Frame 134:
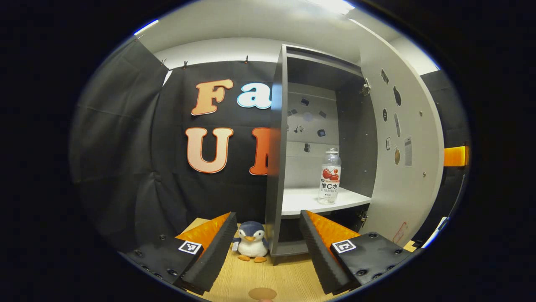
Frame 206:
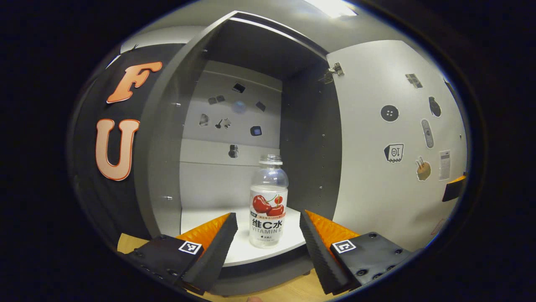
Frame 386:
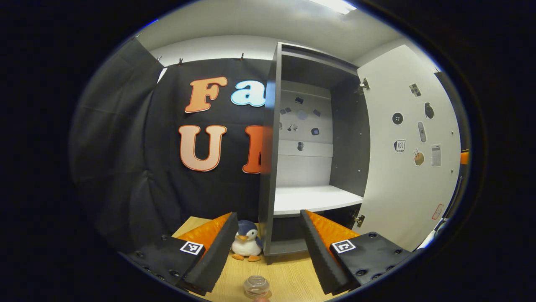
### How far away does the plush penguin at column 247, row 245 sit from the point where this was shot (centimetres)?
39.4 cm

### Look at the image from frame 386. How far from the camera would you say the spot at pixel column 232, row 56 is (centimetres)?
78.4 cm

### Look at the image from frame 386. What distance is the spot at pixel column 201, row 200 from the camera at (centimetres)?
71.9 cm

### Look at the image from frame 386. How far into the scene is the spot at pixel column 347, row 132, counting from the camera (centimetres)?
51.5 cm

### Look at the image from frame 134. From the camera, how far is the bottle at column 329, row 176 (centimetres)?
36.8 cm

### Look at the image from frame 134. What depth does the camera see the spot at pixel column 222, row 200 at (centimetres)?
74.3 cm

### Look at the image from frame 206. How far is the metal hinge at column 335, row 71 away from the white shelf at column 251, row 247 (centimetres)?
54.4 cm

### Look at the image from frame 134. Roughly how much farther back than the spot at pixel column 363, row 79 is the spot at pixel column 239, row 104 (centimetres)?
41.1 cm

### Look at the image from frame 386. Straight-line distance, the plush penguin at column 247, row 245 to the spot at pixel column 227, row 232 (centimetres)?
43.4 cm

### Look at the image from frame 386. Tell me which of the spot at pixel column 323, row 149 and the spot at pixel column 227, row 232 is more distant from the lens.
the spot at pixel column 323, row 149

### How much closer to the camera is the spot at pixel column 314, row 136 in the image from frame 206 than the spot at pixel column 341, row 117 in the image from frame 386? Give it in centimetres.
19.5 cm

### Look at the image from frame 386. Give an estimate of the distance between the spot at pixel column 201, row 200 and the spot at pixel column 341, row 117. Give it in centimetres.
94.8 cm

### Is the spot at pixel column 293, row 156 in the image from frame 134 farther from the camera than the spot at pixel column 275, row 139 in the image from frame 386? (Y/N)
Y

